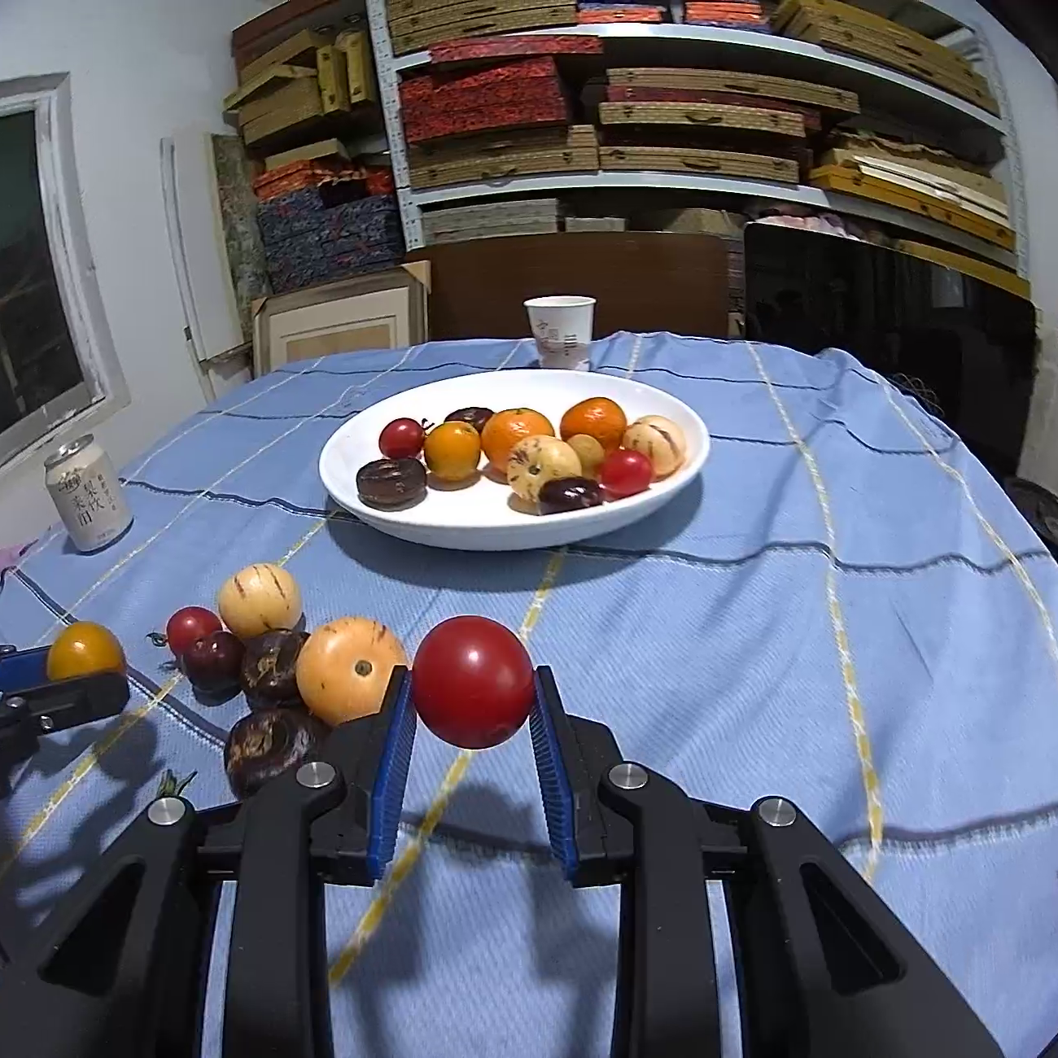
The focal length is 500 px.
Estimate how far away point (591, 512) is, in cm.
22.3
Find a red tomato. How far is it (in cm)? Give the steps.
Position in the image: (472, 674)
Edges: (472, 616), (472, 748)
Apparent span = 748 - 616 = 132 px
Actual span ≈ 3.1 cm
Depth = focal length × actual span / apparent span = 500 × 3.1 / 132 = 11.7 cm
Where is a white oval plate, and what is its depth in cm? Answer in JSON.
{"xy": [481, 523], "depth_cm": 22.8}
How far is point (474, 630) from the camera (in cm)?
11.6
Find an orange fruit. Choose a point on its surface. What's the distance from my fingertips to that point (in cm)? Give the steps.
Where the fingertips would meet: pixel (478, 693), depth ≈ 12.9 cm
Orange fruit: pixel (513, 424), depth ≈ 30.2 cm
Ahead = object depth - fingertip depth = 30.2 - 12.9 = 17.3 cm
Right of the fingertips ≈ 2.3 cm
Down from the fingertips ≈ -11.7 cm
Distance = √(ahead² + right² + down²) = √(17.3² + 2.3² + (-11.7)²) = 21.0 cm
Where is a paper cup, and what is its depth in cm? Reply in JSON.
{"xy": [562, 317], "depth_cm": 46.1}
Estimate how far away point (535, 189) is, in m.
1.066
